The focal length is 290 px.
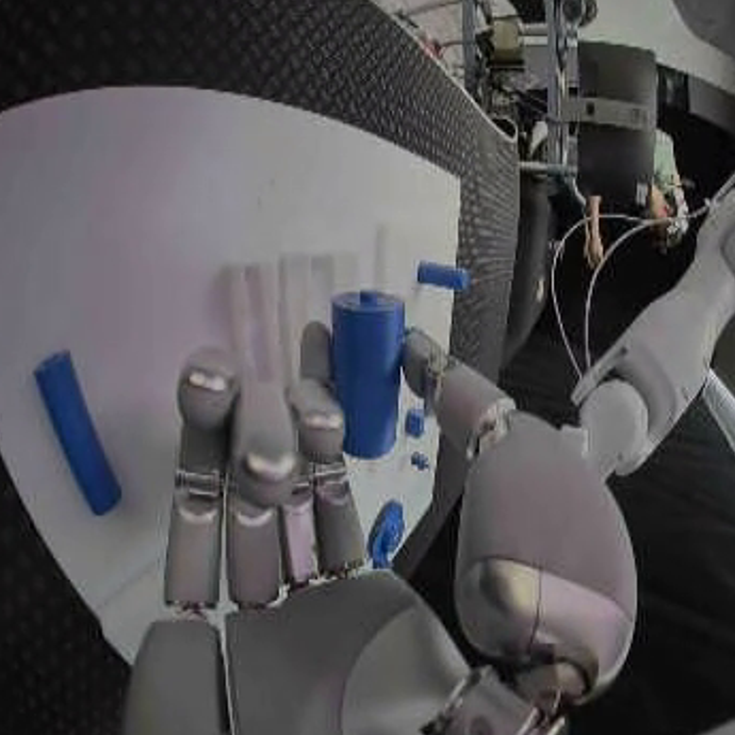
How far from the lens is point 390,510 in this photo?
296mm

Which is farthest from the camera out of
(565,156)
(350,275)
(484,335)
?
(565,156)

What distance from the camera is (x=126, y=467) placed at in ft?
0.315

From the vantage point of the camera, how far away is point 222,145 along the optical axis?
107 mm

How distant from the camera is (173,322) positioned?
0.351 feet

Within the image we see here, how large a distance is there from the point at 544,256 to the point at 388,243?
1.532 meters

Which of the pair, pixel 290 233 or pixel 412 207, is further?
pixel 412 207

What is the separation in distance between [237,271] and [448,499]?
1.778ft

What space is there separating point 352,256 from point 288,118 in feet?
0.265

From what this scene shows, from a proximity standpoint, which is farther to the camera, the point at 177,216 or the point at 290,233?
the point at 290,233

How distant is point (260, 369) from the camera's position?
0.147m

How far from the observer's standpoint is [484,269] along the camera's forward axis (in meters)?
0.434

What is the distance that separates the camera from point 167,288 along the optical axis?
0.102m

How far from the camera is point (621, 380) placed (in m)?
0.267

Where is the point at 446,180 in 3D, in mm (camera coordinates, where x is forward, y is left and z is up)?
(273, -82, 160)

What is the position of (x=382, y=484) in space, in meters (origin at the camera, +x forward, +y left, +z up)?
(0.285, -0.016, -0.098)

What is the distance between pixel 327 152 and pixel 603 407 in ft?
1.091

